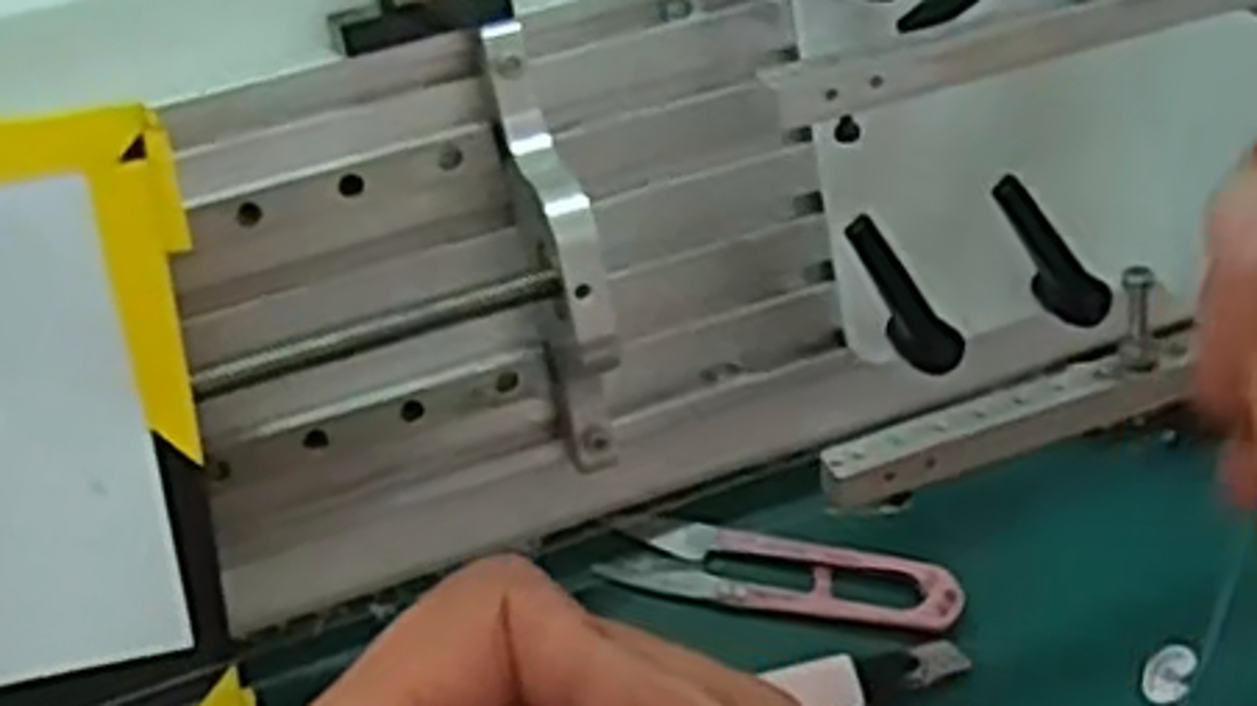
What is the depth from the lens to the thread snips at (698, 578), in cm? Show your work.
Edge pixels: (600, 562), (960, 621)
Physical size parallel to the image plane ≈ 10.3 cm
Size in pixels = √((960 − 600)² + (621 − 562)²) = 365 px
Focal length ≈ 1590 px
Distance from the camera = focal length × physical size ÷ size in pixels = 1590 × 10.3 ÷ 365 = 44.9 cm
